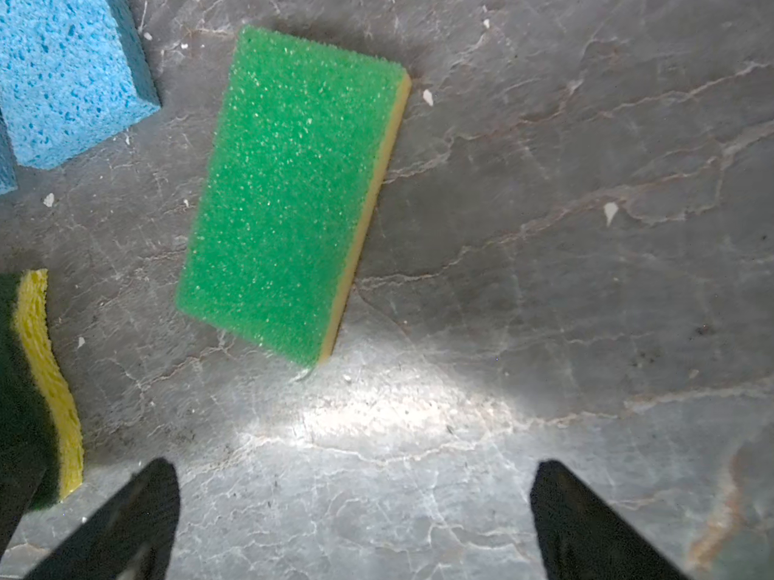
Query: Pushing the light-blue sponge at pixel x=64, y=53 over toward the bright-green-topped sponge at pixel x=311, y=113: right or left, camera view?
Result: Right
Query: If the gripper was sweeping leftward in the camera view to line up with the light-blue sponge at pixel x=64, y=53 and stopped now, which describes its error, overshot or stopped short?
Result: Stopped short
